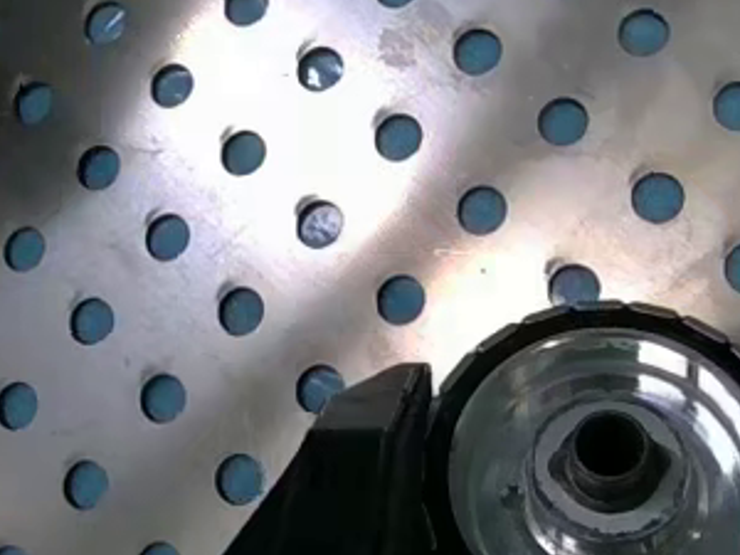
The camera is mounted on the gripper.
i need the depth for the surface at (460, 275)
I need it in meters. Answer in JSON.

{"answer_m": 0.127}

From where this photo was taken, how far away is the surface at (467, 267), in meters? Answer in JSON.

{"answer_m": 0.127}

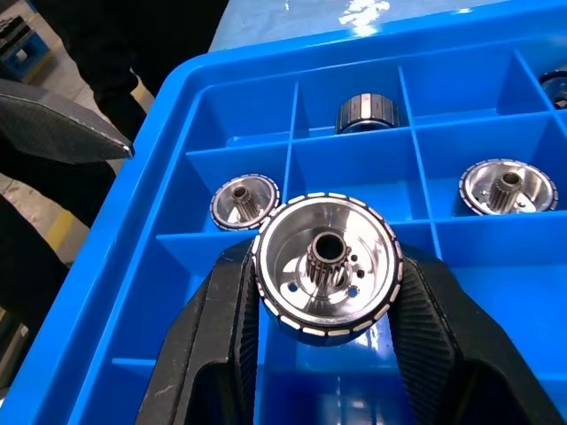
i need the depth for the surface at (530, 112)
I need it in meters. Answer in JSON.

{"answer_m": 0.143}

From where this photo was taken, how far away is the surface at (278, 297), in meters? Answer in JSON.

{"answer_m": 0.079}

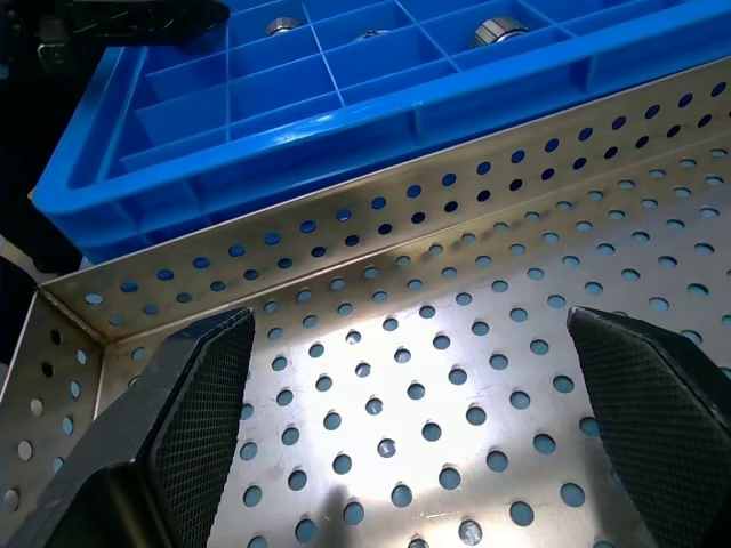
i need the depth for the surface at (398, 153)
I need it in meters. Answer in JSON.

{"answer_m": 0.179}

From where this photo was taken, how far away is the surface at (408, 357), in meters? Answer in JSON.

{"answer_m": 0.166}

